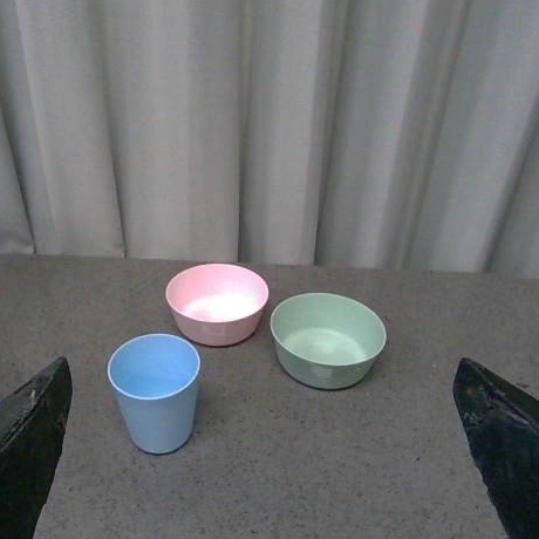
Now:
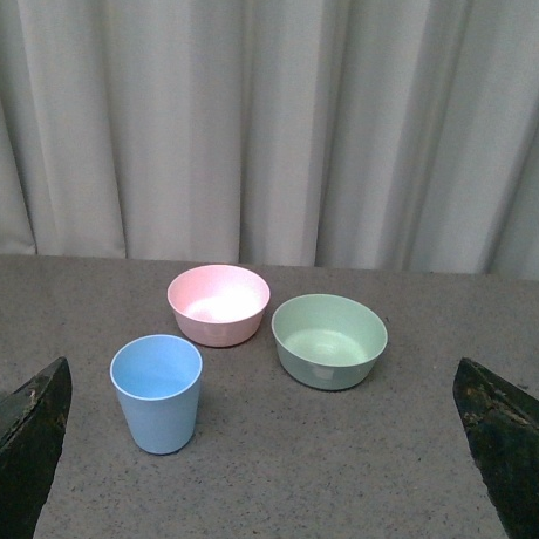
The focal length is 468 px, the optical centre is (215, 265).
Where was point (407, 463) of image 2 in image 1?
[405, 462]
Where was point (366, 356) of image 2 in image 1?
[365, 355]
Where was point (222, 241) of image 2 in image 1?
[221, 240]
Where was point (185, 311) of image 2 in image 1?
[184, 310]
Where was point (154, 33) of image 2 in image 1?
[152, 31]
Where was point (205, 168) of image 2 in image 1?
[204, 166]
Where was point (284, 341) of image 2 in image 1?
[282, 340]
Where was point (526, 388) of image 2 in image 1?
[525, 387]
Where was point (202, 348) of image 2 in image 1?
[200, 347]
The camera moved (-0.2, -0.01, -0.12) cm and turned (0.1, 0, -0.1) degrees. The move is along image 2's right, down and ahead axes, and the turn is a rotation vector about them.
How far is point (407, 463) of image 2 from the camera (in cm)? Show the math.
In image 1: (405, 462)
Lens distortion: small
Corrected for the turn = (405, 462) rotated by (-0.1, 0, 0.1) degrees = (405, 463)
Parallax in x = 405 - 407 = -2 px, too small to triangulate
Depth by eye ≈ 40.3 cm
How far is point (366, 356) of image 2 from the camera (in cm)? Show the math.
In image 1: (365, 355)
Lens distortion: small
Corrected for the turn = (365, 355) rotated by (-0.1, 0, 0.1) degrees = (365, 356)
Parallax in x = 365 - 366 = -1 px, too small to triangulate
Depth by eye ≈ 50.4 cm
